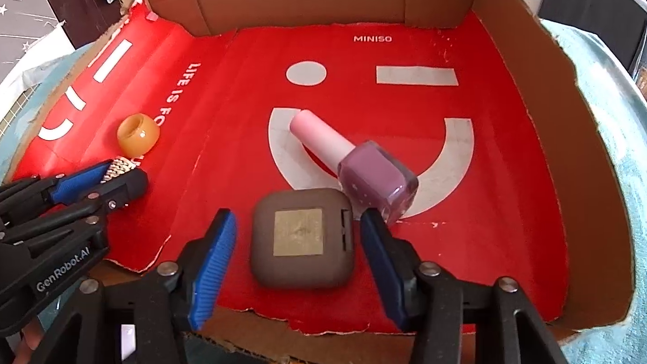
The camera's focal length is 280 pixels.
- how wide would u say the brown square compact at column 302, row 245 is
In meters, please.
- 0.046 m
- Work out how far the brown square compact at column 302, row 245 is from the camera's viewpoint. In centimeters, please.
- 11.9 cm
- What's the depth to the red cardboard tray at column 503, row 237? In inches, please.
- 4.4 in
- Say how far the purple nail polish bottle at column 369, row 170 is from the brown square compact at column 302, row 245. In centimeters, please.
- 4.4 cm
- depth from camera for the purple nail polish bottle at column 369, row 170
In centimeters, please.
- 12.0 cm
